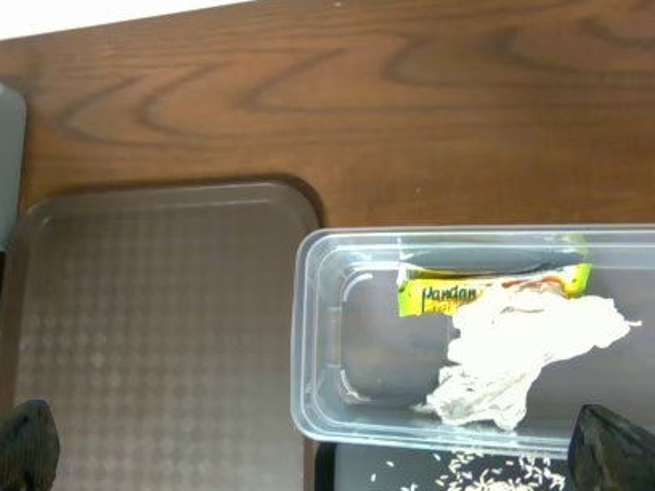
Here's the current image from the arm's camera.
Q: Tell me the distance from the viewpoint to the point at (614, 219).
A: The point at (614, 219) sits about 16.0 inches away.
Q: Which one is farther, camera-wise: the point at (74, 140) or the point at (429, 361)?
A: The point at (74, 140), I'd say.
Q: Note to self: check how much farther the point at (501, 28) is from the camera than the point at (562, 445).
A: Depth difference is 4.1 inches.
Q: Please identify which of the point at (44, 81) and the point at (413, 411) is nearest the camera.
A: That's the point at (413, 411).
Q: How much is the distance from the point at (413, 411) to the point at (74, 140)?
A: Looks like 16.0 inches.
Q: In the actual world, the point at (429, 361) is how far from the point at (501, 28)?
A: Looks like 11.4 inches.
